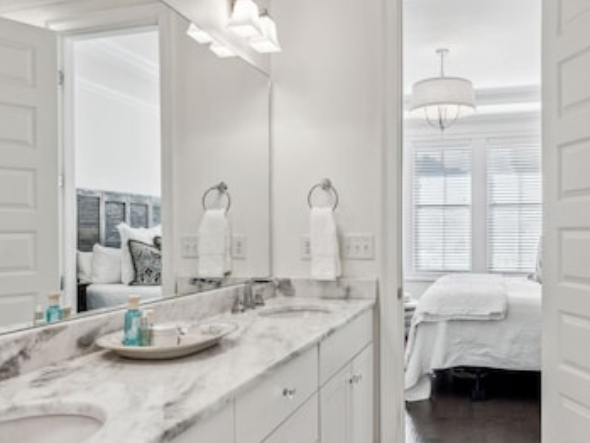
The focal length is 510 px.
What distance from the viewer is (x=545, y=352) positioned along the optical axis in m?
2.10

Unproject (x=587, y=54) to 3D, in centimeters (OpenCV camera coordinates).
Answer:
(112, -64, 188)

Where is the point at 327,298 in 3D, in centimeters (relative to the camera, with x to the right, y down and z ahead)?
(16, 38, 250)

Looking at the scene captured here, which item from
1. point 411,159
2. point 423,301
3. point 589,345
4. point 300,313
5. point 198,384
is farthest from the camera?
point 411,159

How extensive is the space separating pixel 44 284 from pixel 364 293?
1.43 metres

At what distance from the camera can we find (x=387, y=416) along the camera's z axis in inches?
94.7

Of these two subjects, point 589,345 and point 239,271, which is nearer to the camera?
point 589,345

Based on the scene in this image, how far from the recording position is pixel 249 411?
3.90 feet

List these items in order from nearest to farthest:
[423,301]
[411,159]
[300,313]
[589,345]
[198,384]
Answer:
[198,384] → [589,345] → [300,313] → [423,301] → [411,159]

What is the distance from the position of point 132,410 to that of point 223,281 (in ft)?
4.40

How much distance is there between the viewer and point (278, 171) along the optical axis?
266 centimetres

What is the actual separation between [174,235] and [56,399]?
1024 mm

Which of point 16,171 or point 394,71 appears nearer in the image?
point 16,171

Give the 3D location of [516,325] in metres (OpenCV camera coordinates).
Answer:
(1.54, 0.72, 3.40)

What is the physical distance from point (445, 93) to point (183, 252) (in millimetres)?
2762

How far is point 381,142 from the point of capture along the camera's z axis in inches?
96.2

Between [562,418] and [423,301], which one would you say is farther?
[423,301]

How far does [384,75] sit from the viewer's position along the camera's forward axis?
8.02 feet

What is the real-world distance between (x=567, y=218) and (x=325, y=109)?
1238mm

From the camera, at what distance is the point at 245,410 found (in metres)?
1.18

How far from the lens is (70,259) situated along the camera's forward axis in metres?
1.50

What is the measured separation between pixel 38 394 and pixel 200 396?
1.12 ft

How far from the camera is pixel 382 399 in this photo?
242 centimetres
